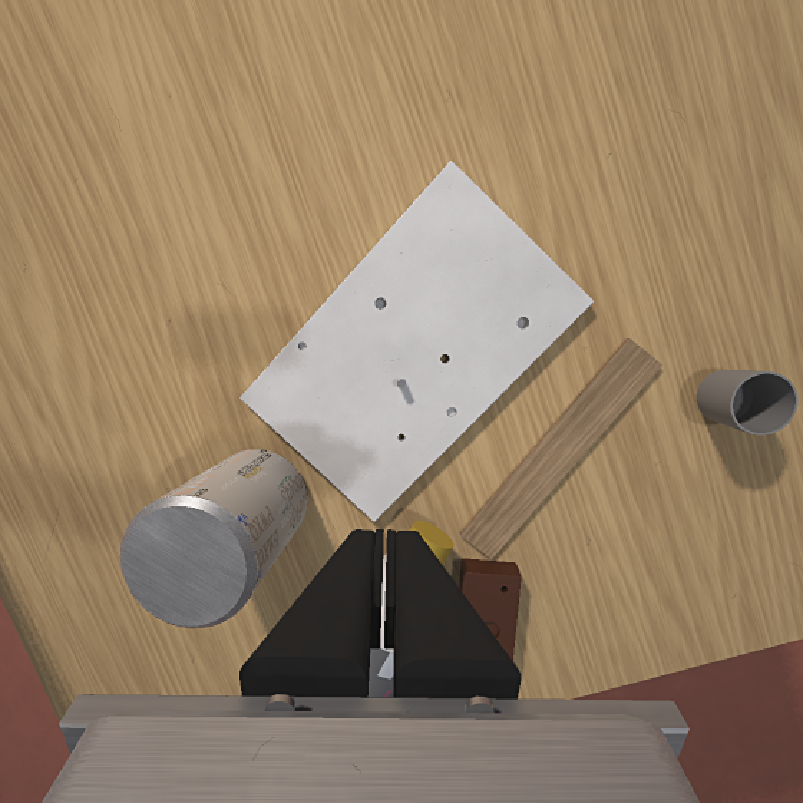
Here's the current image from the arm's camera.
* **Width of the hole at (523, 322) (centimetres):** 0.8 cm
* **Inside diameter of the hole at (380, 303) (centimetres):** 0.8 cm
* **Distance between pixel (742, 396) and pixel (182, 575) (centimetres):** 36.4 cm
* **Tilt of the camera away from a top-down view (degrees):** 8°
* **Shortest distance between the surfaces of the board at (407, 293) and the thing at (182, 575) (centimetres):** 1.1 cm
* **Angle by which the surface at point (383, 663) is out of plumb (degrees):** 81°
